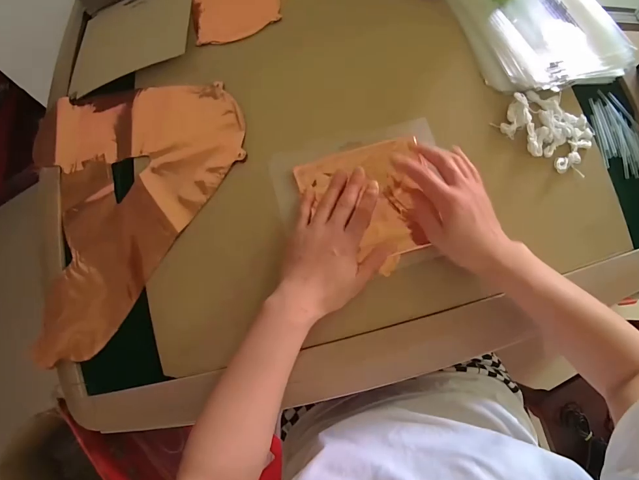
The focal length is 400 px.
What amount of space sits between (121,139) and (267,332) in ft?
1.134

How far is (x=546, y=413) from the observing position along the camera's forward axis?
0.682 metres

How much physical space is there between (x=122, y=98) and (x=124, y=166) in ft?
0.378

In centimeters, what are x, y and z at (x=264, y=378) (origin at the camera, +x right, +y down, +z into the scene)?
(-5.3, 12.3, 34.6)

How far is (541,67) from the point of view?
436 millimetres

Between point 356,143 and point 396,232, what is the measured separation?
111 millimetres

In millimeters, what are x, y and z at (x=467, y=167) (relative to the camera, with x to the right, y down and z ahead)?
(149, -76, 387)

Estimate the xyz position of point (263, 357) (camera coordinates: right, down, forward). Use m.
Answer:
(-0.052, 0.103, 0.349)

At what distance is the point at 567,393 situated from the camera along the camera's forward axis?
691 mm

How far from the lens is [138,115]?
49.8 centimetres

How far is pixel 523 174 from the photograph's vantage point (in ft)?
1.426

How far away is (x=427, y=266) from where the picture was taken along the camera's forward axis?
41.7 centimetres

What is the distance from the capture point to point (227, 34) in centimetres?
50.9

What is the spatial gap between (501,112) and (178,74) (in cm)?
43.0

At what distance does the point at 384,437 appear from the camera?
356mm

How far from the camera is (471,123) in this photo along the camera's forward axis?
440mm
